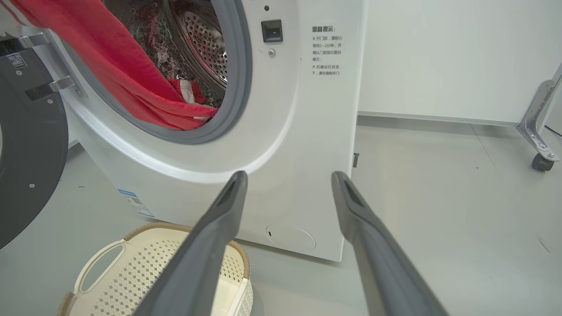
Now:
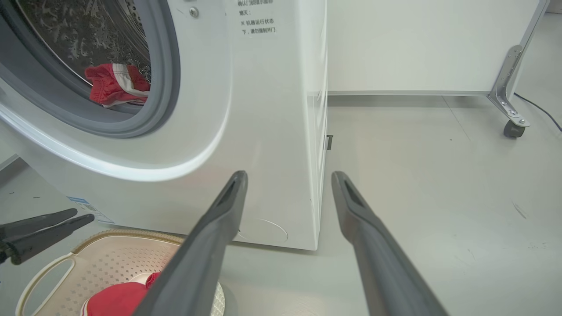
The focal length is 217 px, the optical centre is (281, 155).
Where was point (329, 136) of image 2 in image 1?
[355, 154]
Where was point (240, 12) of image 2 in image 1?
[313, 59]
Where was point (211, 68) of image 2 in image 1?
[277, 96]
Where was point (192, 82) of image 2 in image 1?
[257, 104]
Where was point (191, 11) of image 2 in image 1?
[270, 52]
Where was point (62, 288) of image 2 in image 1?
[113, 270]
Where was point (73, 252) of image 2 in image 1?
[124, 239]
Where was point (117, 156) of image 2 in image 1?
[175, 158]
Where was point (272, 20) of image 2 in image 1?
[338, 66]
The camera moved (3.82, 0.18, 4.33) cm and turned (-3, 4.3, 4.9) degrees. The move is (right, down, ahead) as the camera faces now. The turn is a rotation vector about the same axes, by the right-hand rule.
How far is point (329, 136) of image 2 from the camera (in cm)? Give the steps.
In image 1: (355, 154)
Lens distortion: small
Corrected for the turn = (355, 154) rotated by (3, -4.3, -4.9) degrees = (337, 137)
Parallax in x = 337 - 329 = 8 px, too small to triangulate
Depth ≈ 71.6 cm
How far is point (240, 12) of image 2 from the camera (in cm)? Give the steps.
In image 1: (313, 59)
Lens distortion: small
Corrected for the turn = (313, 59) rotated by (3, -4.3, -4.9) degrees = (288, 44)
Parallax in x = 288 - 240 = 48 px
Pixels from centre = 288 - 281 = 7 px
Depth = (focal length · move right - pixels from centre · move ahead) / parallax = (217 · 3.82 - 7 · 4.33) / 48 = (828.94 - 30.31) / 48 = 798.63 / 48 = 16.6 cm
